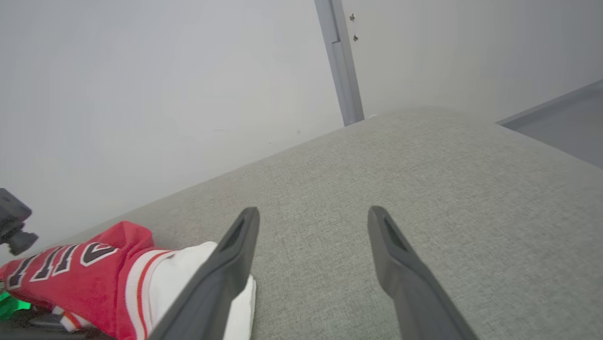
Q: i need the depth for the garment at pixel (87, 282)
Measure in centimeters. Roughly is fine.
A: 18 centimeters.
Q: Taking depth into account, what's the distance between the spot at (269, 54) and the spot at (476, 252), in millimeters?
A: 441 millimeters.
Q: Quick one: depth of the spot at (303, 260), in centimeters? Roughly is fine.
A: 21 centimeters.
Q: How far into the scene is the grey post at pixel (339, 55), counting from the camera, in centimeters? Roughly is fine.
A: 57 centimeters.
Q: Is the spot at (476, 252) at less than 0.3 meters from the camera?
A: Yes.
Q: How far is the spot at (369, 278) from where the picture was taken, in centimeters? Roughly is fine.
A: 19 centimeters.
